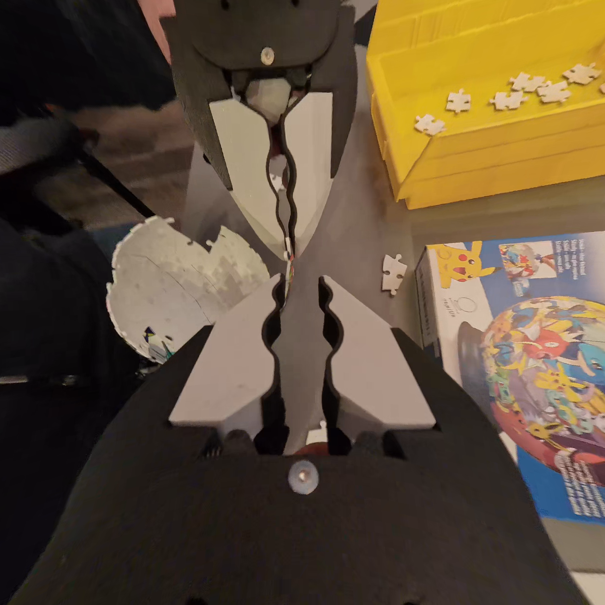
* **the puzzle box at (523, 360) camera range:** 17.9 centimetres
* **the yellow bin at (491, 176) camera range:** 24.3 centimetres
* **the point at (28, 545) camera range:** 20.5 centimetres
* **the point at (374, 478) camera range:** 4.9 centimetres
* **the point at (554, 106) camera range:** 29.5 centimetres
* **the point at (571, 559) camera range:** 17.7 centimetres
